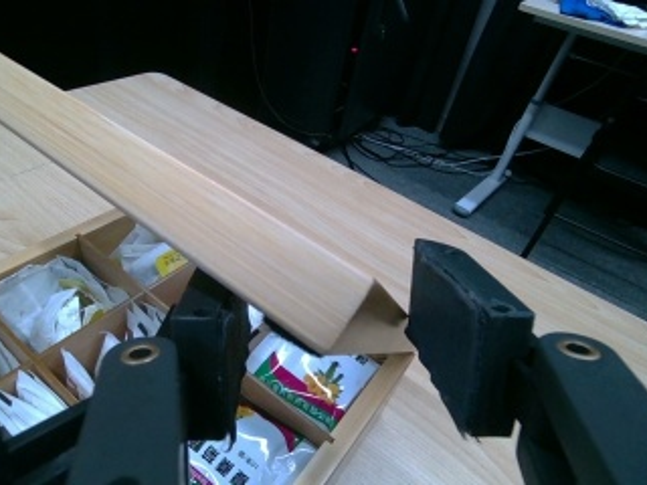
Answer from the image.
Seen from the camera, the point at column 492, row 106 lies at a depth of 2298mm.
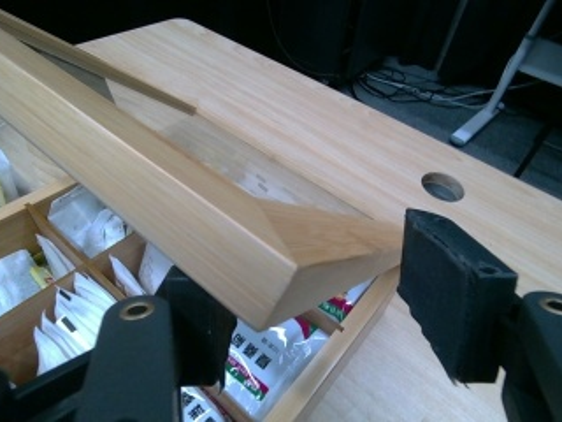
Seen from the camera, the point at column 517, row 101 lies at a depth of 2094mm.
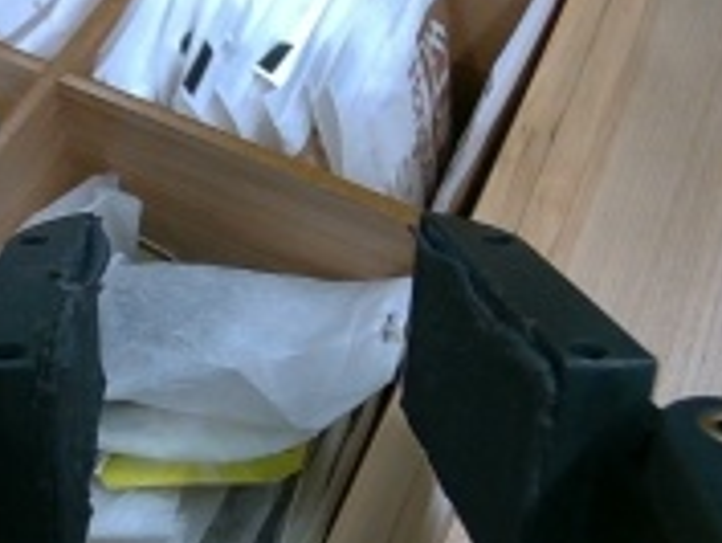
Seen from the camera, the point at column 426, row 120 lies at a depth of 176mm.
